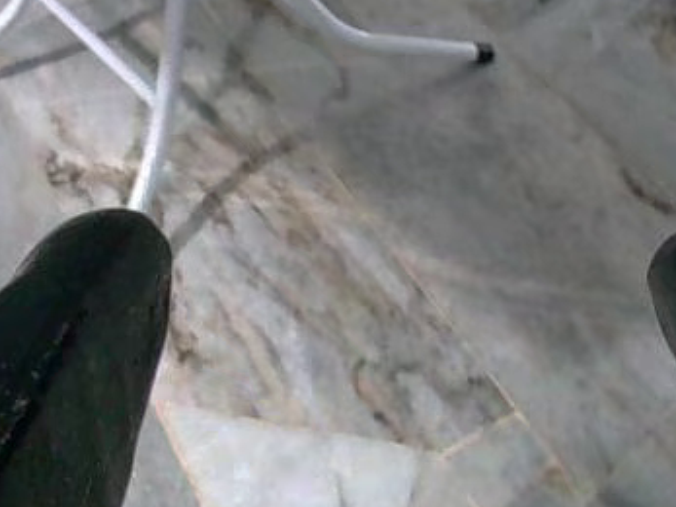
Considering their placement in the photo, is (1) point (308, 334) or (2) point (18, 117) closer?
(1) point (308, 334)

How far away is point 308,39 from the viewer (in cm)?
110.6

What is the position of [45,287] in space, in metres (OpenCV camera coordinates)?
(-0.027, 0.003, 0.077)

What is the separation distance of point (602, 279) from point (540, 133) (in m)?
0.213

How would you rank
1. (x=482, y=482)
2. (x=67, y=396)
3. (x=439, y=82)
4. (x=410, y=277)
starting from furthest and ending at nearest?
(x=439, y=82), (x=410, y=277), (x=482, y=482), (x=67, y=396)

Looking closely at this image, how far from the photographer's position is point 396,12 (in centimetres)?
112.0

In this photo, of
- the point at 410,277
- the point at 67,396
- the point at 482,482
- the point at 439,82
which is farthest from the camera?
the point at 439,82

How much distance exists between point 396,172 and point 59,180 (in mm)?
425

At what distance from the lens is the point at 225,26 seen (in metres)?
1.141

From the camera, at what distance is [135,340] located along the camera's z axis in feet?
0.295

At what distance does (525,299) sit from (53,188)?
593 millimetres

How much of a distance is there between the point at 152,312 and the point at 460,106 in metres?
0.950

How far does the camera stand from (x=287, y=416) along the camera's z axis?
0.821 m

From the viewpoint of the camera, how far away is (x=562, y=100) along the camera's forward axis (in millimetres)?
996

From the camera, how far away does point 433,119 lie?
100.1cm

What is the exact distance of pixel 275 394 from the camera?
0.834 metres

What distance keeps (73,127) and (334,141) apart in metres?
0.351

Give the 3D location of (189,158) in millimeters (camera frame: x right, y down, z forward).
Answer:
(-185, -120, 1014)

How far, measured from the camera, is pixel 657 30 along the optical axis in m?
1.047

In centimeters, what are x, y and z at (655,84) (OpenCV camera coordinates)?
(41.1, -21.8, 99.5)

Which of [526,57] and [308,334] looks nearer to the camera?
[308,334]

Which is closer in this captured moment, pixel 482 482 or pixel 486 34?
pixel 482 482

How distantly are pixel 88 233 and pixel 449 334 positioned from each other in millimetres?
776
